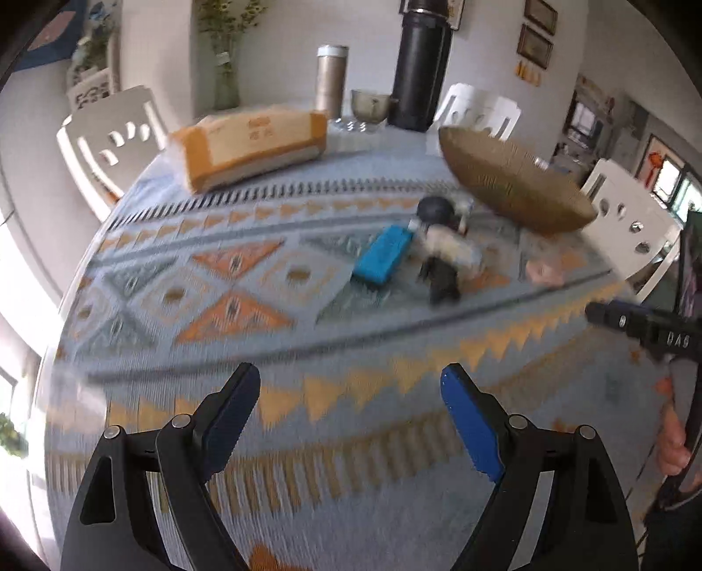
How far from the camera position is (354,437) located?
0.417ft

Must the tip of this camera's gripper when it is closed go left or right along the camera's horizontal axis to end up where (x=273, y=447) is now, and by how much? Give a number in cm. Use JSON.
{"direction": "left", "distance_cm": 3.8}

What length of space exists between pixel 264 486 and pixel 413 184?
35.3 cm

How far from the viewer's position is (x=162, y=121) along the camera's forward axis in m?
0.521

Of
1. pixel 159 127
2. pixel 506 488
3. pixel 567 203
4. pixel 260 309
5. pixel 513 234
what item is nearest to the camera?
pixel 506 488

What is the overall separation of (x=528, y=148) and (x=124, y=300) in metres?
1.778

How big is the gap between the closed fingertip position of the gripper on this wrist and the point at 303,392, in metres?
0.034

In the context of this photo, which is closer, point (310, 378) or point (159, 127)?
point (310, 378)

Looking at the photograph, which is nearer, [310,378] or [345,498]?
[345,498]

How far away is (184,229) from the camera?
22.5 cm

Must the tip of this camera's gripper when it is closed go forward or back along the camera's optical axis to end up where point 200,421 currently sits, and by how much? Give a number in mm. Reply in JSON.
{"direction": "back", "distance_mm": 62}

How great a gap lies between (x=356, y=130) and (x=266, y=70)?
0.525 m

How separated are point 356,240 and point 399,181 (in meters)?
0.152

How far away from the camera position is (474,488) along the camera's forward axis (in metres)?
0.108

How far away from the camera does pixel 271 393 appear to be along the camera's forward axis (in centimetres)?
13.9

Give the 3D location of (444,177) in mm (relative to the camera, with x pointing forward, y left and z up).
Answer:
(366, -147, 176)

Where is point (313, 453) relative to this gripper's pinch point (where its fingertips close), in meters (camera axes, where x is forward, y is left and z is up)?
(-0.012, 0.017, -0.047)

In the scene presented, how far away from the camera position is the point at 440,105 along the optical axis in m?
0.843

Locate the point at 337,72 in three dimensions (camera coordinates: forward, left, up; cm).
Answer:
(44.4, 2.4, 48.3)

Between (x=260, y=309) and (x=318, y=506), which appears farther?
(x=260, y=309)

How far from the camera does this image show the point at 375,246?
0.213m

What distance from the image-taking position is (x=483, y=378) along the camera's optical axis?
156 mm

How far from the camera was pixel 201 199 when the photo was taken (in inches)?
10.33

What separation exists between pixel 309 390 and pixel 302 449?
34 mm

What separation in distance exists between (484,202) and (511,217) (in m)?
0.039

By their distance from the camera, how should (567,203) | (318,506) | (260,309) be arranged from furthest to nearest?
(567,203) > (260,309) > (318,506)

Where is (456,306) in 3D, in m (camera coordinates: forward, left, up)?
(0.195, -0.083, -0.010)
